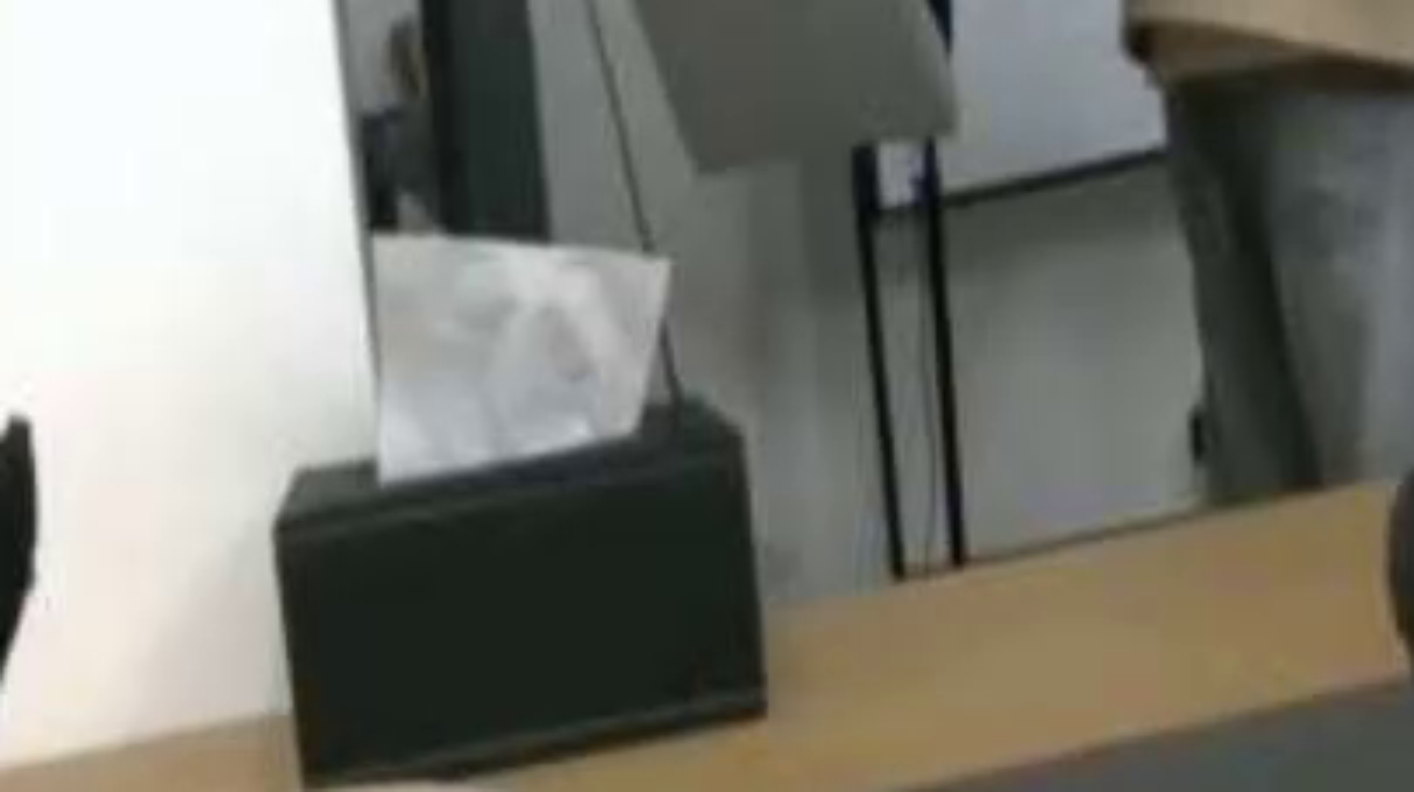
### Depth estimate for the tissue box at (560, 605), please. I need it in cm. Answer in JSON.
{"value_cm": 70.9}

